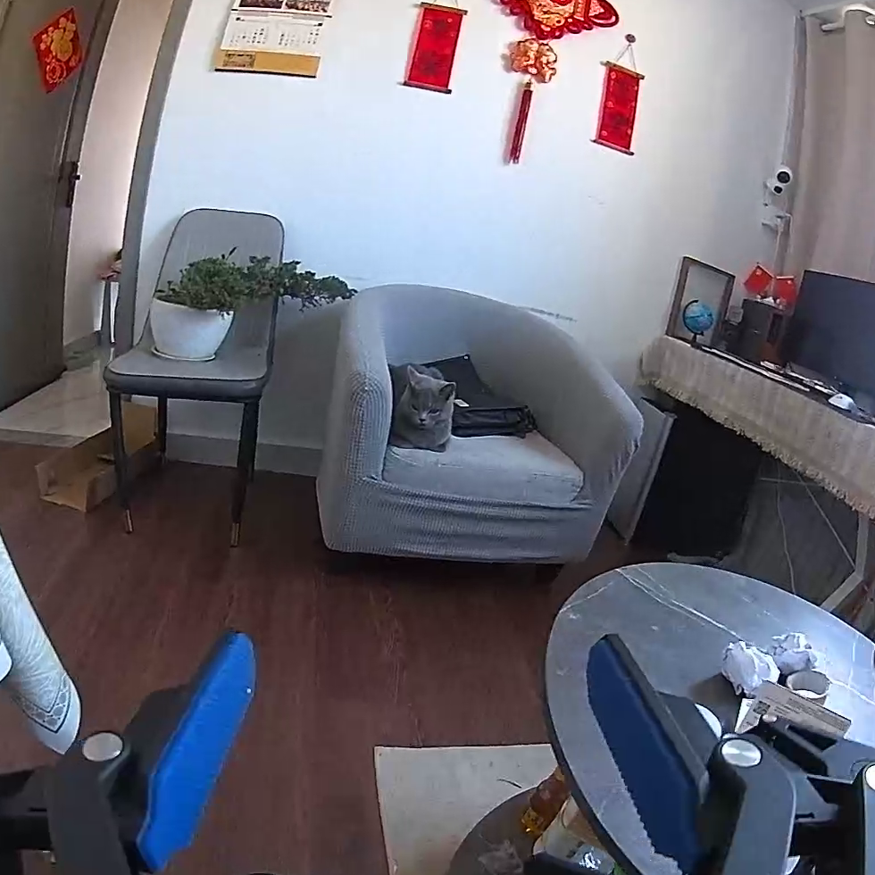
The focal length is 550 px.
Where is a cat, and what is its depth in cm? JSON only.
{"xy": [423, 401], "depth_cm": 110.1}
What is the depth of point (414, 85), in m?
1.314
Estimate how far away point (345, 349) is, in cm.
114.0
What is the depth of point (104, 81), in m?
1.768
